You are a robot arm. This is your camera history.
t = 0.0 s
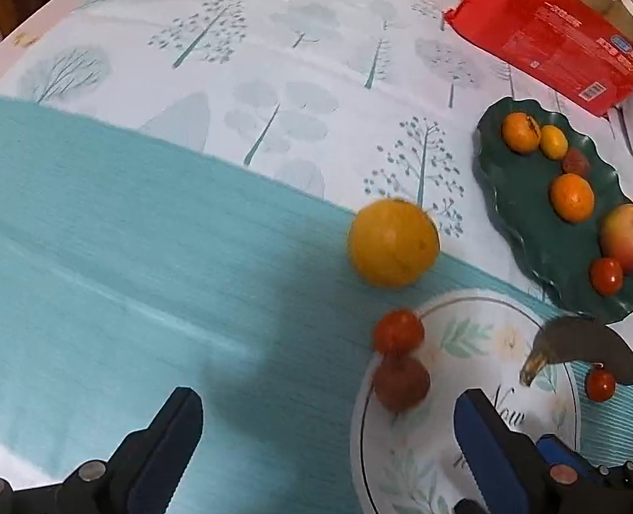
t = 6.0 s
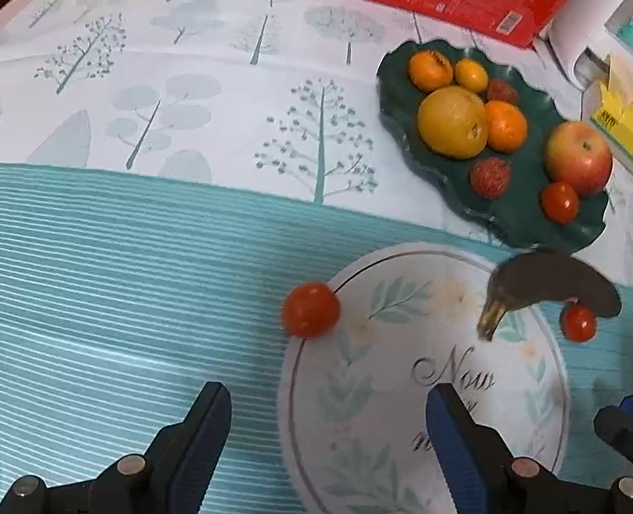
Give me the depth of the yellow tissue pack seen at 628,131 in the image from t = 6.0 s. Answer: 34.7 cm
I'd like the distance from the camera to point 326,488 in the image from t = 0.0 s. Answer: 18.9 cm
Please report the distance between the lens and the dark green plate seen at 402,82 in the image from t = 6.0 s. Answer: 30.0 cm
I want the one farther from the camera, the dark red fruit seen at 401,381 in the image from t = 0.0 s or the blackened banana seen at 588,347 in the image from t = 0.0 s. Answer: The blackened banana
